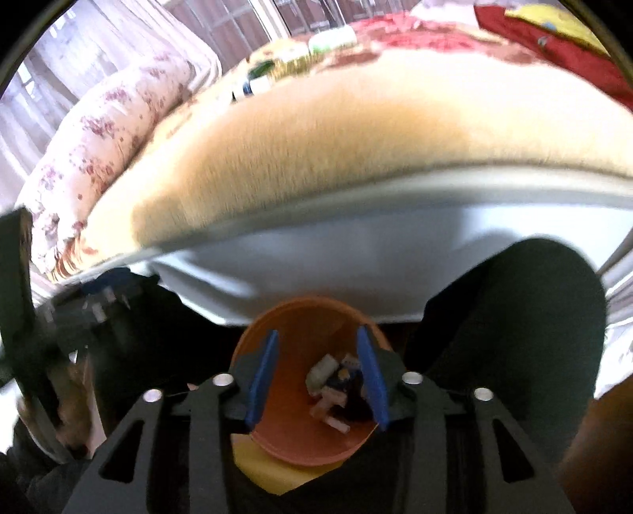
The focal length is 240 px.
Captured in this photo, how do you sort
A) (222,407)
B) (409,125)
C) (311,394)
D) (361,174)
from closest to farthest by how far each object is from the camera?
(222,407)
(409,125)
(361,174)
(311,394)

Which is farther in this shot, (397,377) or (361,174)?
(361,174)

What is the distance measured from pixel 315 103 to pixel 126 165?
1.827 feet

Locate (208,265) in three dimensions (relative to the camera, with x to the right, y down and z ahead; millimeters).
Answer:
(-155, -12, 320)

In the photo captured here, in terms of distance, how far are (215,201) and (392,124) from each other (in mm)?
136

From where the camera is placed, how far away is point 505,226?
17.9 centimetres

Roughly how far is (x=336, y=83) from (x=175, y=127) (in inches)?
16.10

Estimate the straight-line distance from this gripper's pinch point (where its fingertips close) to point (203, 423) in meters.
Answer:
0.08

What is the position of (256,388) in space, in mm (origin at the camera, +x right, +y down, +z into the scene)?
(-21, 40, 77)

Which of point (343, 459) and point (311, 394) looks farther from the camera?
point (311, 394)

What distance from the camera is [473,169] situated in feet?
0.42

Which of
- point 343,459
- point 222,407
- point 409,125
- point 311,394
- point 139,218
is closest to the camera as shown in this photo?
point 222,407

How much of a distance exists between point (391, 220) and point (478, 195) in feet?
0.27

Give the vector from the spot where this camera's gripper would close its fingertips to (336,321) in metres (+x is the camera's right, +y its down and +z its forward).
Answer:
(0.029, 0.040, 0.264)

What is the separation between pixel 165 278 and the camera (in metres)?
0.39

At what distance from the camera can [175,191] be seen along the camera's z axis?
0.17m

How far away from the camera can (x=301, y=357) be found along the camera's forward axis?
456mm

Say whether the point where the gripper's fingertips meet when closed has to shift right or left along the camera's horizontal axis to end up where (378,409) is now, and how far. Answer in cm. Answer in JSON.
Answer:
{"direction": "right", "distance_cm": 2.0}

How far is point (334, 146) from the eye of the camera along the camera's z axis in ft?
0.42

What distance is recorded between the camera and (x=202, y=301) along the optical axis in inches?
19.17

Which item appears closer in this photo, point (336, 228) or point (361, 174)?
point (361, 174)

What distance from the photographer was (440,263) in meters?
0.26

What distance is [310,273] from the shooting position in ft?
1.01

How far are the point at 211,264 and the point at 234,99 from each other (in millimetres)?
267

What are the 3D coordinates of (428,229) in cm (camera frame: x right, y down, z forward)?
(10.1, -4.1, 20.4)

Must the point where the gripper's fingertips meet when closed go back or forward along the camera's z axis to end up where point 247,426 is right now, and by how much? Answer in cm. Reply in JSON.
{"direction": "back", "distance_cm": 6.7}

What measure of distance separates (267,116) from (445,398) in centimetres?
18.3
